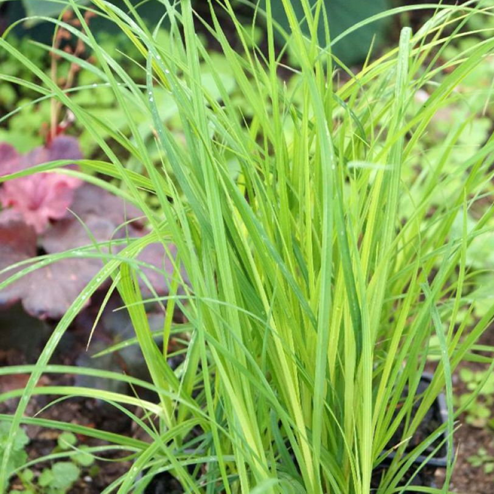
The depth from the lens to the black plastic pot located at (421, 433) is 67.2 centimeters.
